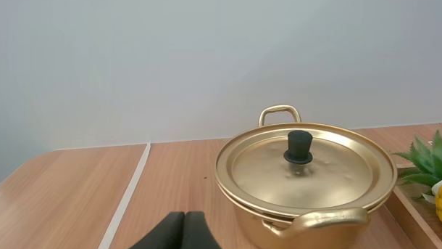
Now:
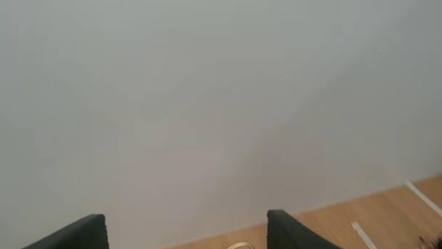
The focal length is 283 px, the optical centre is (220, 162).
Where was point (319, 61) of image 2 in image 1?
out of view
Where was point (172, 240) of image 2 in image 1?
[201, 130]
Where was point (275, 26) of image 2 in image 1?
out of view
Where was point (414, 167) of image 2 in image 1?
out of view
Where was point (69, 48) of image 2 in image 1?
out of view
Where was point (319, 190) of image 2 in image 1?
[386, 99]
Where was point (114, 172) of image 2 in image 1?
[155, 7]
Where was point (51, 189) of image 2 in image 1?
[87, 18]
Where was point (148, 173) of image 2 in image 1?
[190, 17]
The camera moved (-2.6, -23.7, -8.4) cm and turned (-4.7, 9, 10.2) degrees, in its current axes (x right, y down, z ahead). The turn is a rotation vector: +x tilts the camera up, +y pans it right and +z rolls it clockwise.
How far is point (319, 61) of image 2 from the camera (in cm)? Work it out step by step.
In image 1: out of view, so can't triangulate
Depth ≈ 38.9 cm
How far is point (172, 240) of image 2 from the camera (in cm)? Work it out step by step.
In image 1: (201, 130)
Lens distortion: small
Corrected for the turn = (201, 130) rotated by (4.7, -9, -10.2) degrees = (147, 113)
Shift in y = 113 - 240 = -127 px
Pixels from centre = 113 - 162 = -49 px
Depth = (focal length · move down - pixels from centre · move ahead) / shift = (283 · (-23.7) - (-49) · (-8.4)) / (-127) = (-6707.1 - 411.6) / (-127) = -7118.7 / (-127) = 56.1 cm
